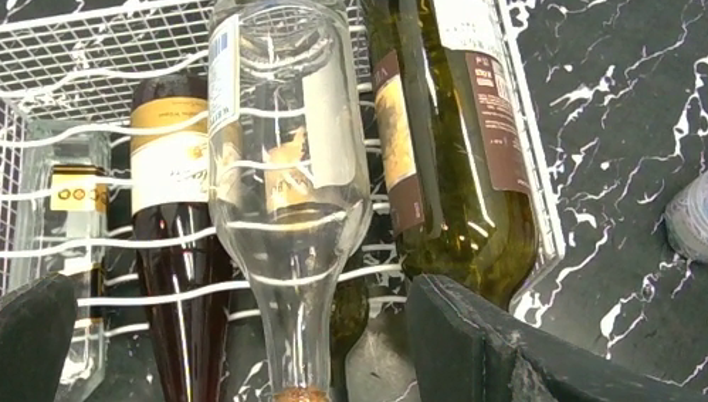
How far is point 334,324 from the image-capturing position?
0.402 meters

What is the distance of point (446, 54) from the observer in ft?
1.105

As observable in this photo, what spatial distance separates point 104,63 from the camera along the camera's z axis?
1.458 ft

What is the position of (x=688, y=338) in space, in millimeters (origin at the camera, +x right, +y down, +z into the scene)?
(234, 98, 463)

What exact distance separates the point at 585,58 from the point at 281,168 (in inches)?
13.24

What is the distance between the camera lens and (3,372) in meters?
0.101

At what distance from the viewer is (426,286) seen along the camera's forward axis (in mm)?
138

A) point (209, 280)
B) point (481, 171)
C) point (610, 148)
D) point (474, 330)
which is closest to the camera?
point (474, 330)

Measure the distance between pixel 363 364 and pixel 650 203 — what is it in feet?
0.823

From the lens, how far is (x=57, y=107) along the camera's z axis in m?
0.486

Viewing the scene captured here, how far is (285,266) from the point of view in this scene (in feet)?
1.035

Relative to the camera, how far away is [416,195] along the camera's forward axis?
32.4 centimetres

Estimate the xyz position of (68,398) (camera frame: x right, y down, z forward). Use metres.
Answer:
(-0.193, 0.134, 0.392)

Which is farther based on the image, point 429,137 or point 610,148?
point 610,148

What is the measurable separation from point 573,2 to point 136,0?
0.398 m

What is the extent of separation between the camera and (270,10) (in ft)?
1.126

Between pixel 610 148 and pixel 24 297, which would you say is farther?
pixel 610 148

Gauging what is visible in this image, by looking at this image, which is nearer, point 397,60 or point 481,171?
point 481,171

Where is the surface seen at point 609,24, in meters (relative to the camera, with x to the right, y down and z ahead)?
(0.214, -0.149, 0.556)

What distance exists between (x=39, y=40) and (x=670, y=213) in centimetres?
46.6

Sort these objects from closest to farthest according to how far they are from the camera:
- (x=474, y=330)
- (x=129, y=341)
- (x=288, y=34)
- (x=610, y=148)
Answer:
1. (x=474, y=330)
2. (x=288, y=34)
3. (x=129, y=341)
4. (x=610, y=148)

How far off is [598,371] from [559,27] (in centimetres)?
51.5

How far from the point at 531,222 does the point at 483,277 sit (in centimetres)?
3.8
